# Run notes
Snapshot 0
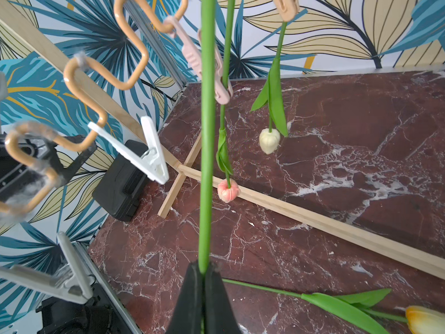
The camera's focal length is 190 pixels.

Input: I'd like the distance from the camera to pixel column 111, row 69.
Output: 59.8cm
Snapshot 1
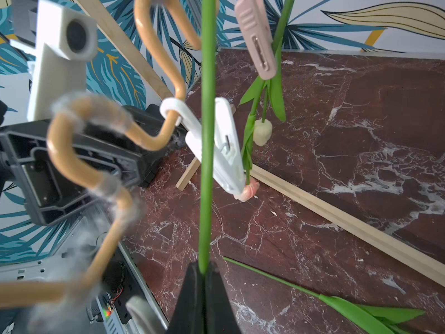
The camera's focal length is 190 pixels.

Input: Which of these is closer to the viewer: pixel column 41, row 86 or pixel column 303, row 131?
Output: Pixel column 41, row 86
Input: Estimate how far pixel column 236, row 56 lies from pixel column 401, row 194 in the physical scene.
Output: 57.2cm
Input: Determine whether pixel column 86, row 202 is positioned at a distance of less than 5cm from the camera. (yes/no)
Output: No
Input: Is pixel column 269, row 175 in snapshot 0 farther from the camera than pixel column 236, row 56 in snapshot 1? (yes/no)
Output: No
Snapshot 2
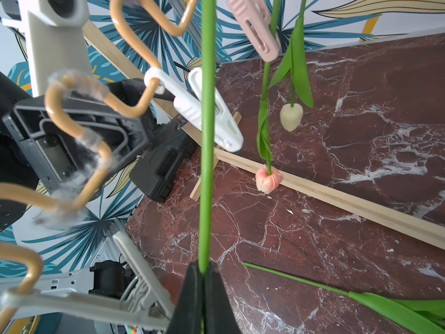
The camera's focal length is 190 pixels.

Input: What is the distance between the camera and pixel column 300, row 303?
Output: 32.4cm
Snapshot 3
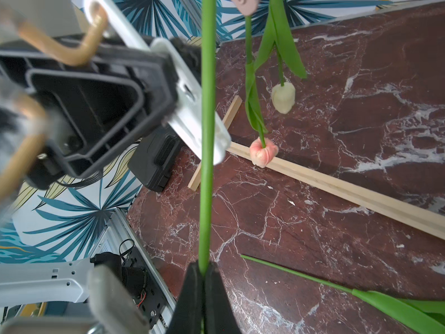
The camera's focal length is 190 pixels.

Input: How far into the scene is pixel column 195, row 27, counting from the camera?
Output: 70.7cm
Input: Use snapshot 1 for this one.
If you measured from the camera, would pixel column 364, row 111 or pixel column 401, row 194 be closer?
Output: Pixel column 401, row 194
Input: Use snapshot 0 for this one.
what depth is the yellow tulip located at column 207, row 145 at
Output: 7.1cm
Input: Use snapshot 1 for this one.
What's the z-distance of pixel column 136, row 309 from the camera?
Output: 40.9cm
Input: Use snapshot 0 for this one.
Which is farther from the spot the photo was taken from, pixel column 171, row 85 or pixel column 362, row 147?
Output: Pixel column 171, row 85
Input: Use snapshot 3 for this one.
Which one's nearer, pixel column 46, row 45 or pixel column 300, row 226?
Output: Pixel column 46, row 45
